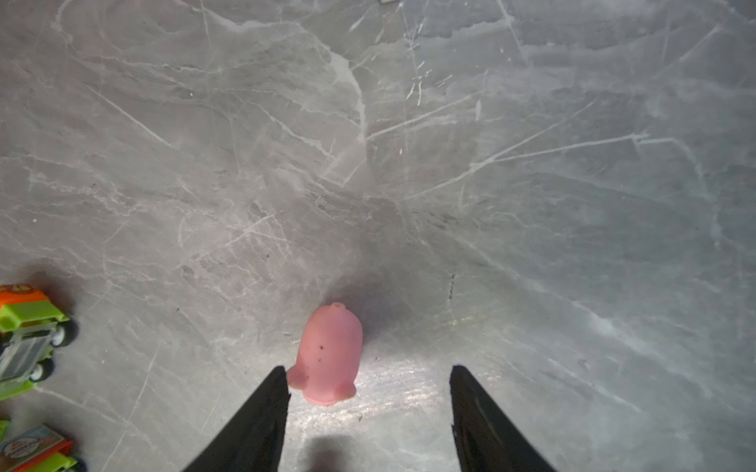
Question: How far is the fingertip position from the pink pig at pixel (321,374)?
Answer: around 35 millimeters

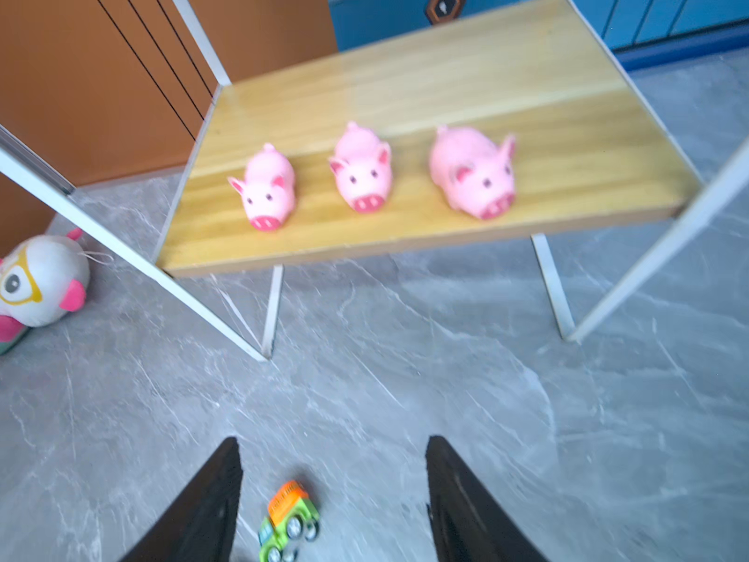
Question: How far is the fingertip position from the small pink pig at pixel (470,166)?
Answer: around 121 millimeters

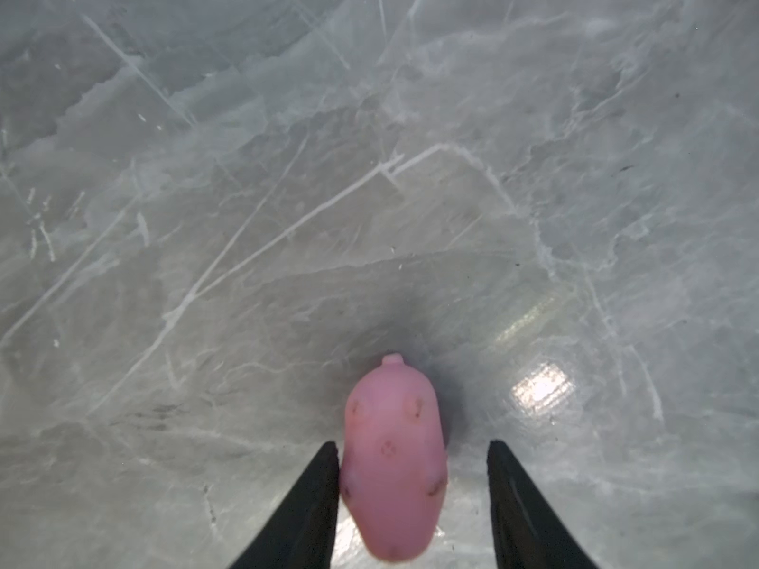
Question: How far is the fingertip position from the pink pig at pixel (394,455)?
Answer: around 12 millimeters

